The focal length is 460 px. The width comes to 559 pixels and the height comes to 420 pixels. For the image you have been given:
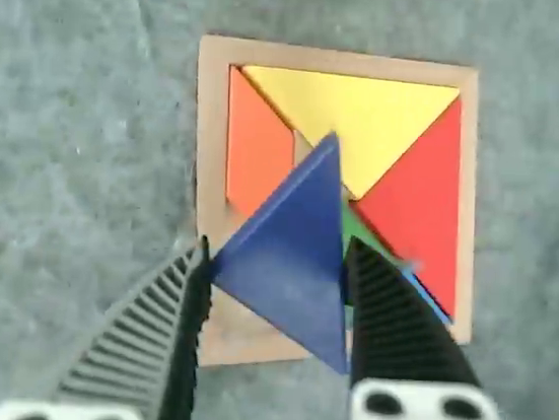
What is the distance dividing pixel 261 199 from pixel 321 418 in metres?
0.094

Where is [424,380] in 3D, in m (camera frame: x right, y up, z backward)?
(0.025, -0.029, -0.080)

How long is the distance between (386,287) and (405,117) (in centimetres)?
10.4

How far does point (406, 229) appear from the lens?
190mm

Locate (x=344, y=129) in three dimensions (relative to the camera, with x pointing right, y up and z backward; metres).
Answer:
(0.026, 0.032, -0.181)

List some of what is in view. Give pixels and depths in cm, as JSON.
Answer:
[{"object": "tray", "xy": [338, 55], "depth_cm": 18.4}, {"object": "carpet", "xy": [70, 111], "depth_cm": 16.1}, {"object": "triangle", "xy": [287, 264], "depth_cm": 11.8}]

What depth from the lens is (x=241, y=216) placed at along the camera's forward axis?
17.2 cm

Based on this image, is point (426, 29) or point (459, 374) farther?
point (426, 29)

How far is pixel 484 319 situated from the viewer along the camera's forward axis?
214 millimetres

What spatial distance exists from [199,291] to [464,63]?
0.167m

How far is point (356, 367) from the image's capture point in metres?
0.084

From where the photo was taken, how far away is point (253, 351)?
177 mm

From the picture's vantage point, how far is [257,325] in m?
0.178

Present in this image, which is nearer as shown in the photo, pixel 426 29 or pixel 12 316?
pixel 12 316

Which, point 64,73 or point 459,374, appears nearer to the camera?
point 459,374

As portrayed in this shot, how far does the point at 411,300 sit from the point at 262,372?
9.9 centimetres

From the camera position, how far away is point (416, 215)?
0.192 metres

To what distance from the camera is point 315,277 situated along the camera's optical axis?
0.120 m
